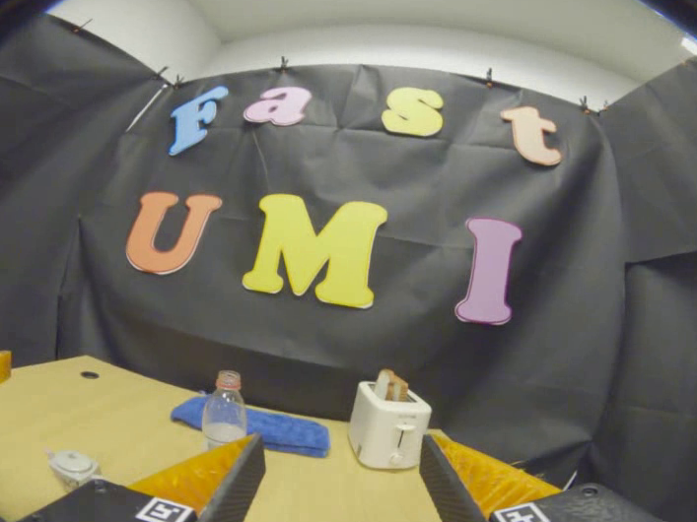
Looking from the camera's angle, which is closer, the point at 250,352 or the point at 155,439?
the point at 155,439

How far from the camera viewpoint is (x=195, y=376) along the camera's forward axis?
2.502 ft

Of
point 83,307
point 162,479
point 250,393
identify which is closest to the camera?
point 162,479

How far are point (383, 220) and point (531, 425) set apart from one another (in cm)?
71.8

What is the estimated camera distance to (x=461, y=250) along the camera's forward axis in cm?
73.8

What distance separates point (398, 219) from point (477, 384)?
522mm

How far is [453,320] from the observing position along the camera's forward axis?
2.335 feet

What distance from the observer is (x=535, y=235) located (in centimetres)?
69.4

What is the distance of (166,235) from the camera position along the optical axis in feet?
2.883

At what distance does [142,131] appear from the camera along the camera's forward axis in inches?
40.34

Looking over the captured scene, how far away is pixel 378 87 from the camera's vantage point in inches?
36.87

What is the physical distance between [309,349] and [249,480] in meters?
0.670

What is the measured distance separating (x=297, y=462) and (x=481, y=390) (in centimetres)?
48.7

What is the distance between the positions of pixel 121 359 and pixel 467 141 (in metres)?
1.344

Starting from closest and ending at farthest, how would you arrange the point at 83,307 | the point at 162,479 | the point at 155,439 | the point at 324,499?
the point at 162,479, the point at 324,499, the point at 155,439, the point at 83,307

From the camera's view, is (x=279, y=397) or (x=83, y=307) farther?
(x=83, y=307)

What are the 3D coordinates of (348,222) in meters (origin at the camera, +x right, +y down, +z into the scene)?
(0.000, -0.116, 0.819)

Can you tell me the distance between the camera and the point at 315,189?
0.856m

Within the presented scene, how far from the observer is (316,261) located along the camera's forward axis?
0.803 m

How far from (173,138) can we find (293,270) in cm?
82.7

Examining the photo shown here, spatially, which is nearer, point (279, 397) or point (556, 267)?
point (556, 267)

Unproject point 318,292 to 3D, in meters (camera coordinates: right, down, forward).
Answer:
(-0.074, 0.088, 0.784)

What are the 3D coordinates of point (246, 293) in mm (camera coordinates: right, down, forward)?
(-272, 92, 808)
